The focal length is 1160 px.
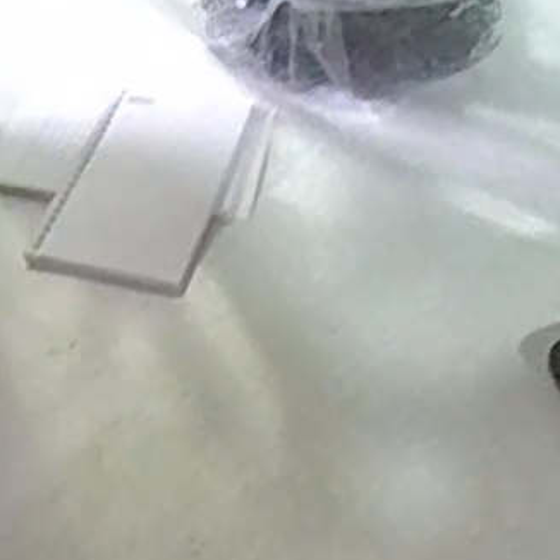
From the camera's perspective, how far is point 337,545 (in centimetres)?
44.6

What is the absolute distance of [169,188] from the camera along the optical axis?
57.4 centimetres

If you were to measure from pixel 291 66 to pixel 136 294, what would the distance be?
0.548 ft

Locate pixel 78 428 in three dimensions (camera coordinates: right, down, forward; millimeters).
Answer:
(-85, 62, 484)

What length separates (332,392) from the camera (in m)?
0.50

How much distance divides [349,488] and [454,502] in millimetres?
41

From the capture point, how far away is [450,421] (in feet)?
1.58

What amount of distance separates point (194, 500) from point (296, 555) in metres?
0.05

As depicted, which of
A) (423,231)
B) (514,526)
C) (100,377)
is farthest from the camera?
(423,231)

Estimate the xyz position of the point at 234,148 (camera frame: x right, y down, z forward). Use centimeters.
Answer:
(-2.3, -6.7, 58.6)

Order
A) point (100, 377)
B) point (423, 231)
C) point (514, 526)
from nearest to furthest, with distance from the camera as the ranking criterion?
point (514, 526) → point (100, 377) → point (423, 231)

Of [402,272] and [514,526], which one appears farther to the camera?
[402,272]

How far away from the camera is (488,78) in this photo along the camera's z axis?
63.0 cm

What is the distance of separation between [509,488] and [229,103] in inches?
10.27

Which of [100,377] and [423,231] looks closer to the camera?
[100,377]

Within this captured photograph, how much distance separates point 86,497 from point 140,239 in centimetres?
14.1

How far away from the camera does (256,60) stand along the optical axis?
0.63 meters

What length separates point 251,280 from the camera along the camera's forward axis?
1.785ft

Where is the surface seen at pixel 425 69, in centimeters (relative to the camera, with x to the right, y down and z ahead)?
(7.6, -11.0, 60.6)

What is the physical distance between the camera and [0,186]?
1.933 ft

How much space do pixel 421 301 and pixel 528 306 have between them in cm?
4.8

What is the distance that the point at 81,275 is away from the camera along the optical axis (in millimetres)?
546
